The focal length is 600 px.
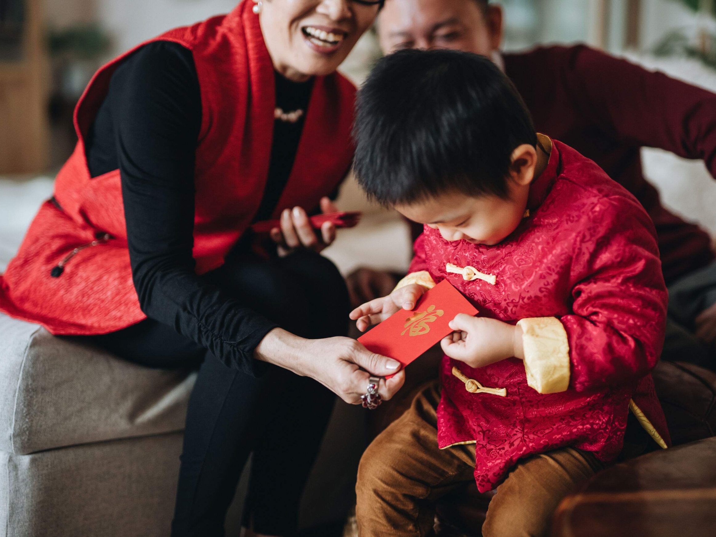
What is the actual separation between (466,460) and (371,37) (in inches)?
89.8

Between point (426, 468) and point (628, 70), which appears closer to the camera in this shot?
point (426, 468)

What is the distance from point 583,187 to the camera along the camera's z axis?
683 millimetres

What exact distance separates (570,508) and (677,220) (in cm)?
95

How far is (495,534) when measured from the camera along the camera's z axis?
26.9 inches

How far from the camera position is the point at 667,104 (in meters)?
1.12

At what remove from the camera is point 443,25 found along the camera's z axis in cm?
116

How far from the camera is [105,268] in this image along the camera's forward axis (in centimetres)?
94

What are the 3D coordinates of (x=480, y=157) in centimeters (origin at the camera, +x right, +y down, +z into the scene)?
(12, -11, 61)

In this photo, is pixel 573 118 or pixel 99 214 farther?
pixel 573 118

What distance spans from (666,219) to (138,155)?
3.46 feet

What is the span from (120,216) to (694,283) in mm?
1070

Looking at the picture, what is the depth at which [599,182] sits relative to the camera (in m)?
0.69

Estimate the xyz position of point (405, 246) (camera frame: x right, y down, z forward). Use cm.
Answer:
(15, -7, 187)

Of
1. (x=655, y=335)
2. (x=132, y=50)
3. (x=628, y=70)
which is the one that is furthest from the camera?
(x=628, y=70)

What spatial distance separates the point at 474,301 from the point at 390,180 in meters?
0.22

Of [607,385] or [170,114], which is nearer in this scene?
[607,385]

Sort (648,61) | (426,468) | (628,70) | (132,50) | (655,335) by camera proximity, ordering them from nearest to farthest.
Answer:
(655,335) → (426,468) → (132,50) → (628,70) → (648,61)

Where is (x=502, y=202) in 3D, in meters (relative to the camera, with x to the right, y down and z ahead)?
(0.16, -0.07, 0.65)

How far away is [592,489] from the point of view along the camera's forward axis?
560 mm

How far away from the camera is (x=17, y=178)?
3207 millimetres

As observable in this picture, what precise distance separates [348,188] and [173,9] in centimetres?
249

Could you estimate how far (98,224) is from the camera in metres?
1.03
